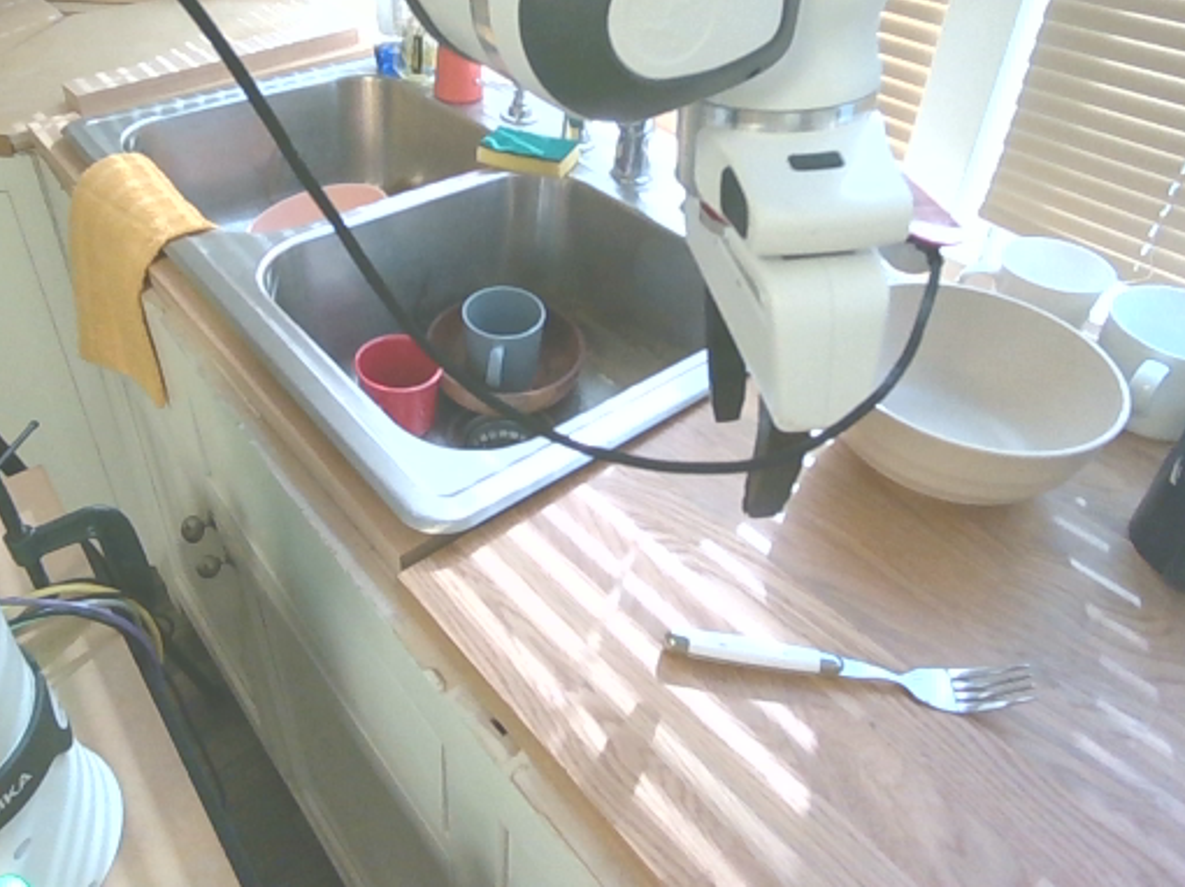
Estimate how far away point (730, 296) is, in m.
0.452
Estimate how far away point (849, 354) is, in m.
0.367
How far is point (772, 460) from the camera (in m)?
0.451
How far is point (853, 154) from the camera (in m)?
0.369
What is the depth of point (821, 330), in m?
0.363
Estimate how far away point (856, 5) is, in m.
0.355
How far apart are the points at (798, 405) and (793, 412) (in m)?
0.004
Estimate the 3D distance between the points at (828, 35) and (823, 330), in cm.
11.6
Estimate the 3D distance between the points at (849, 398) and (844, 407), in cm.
0.5
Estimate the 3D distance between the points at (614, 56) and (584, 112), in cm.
2.9
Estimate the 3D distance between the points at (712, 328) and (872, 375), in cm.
16.1
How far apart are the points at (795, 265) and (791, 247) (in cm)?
1.0
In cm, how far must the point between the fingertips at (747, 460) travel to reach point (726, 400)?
4.2
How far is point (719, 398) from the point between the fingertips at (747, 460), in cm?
4.3
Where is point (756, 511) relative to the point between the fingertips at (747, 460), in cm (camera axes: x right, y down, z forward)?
-0.8, 2.0, -4.3
